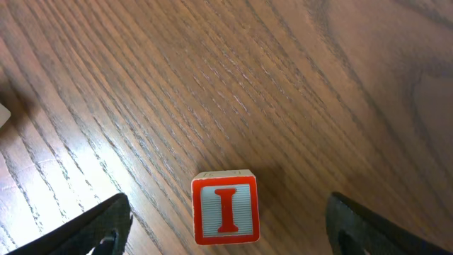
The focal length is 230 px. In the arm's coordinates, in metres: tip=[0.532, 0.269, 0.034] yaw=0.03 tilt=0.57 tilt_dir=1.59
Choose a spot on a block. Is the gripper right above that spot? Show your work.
Block: at (224, 188)
Going straight down, the gripper lands at: (223, 207)
Offset right in the picture: about -0.001 m
Offset up in the picture: about 0.008 m
Picture right, in the arm's axes = (cos(yaw), sin(yaw)) = (cos(0.03), sin(0.03)) = (1.000, 0.030)
Picture up, in the arm's axes = (-sin(yaw), cos(yaw)) = (-0.030, 1.000)
Move = offset right * picture right + offset up * picture up = -0.001 * (1.000, 0.030) + 0.008 * (-0.030, 1.000) = (-0.001, 0.008) m
Target = tip + move = (0.532, 0.269) + (-0.001, 0.008) = (0.531, 0.277) m
Length of the move = sqrt((-0.001)^2 + 0.008^2) = 0.008 m
Lined up (within 0.02 m)? 0.008 < 0.02, so yes
